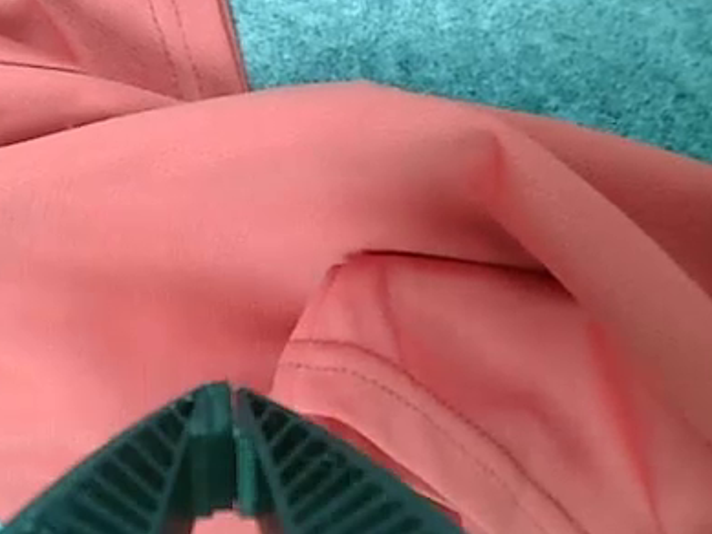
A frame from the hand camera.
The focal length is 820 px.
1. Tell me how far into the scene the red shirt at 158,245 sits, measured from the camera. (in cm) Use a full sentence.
The distance from the camera to the red shirt at 158,245 comes out to 17.7cm.
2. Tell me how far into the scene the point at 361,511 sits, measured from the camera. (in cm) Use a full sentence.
The distance from the camera to the point at 361,511 comes out to 10.0cm.
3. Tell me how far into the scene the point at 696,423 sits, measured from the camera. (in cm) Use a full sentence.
The distance from the camera to the point at 696,423 comes out to 16.0cm.
